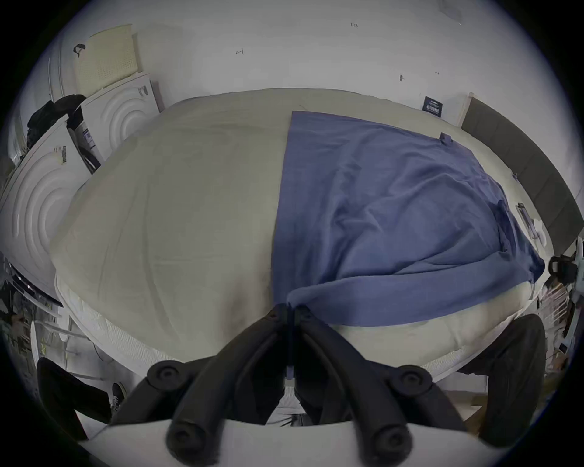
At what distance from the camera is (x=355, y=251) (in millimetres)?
168

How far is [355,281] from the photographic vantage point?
0.484ft

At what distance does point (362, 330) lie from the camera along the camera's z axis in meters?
0.145

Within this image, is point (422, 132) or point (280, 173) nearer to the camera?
point (280, 173)

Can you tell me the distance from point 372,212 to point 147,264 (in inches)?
10.95

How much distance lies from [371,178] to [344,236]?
11.2cm

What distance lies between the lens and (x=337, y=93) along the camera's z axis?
65.0 cm

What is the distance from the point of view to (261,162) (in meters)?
0.244

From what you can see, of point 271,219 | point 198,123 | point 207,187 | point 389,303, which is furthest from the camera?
point 198,123

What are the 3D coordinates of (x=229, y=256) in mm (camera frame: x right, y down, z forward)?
(-64, 22, 166)

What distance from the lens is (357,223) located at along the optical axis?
7.23 inches

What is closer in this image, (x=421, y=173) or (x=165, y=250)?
(x=165, y=250)

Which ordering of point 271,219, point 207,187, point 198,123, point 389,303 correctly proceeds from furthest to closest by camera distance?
point 198,123 > point 207,187 > point 271,219 > point 389,303

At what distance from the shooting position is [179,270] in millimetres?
157

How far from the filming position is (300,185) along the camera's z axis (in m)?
0.217

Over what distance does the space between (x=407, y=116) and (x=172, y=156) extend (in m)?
0.848

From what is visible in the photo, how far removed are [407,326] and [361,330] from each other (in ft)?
0.186

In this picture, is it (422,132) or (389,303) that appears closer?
(389,303)

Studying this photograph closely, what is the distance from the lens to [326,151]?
10.12 inches

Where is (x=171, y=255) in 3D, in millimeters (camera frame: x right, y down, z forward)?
(-138, 24, 165)

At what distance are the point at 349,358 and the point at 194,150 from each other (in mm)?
384

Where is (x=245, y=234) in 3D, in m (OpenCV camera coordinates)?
(-0.049, 0.000, 0.177)

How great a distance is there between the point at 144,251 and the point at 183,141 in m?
0.295
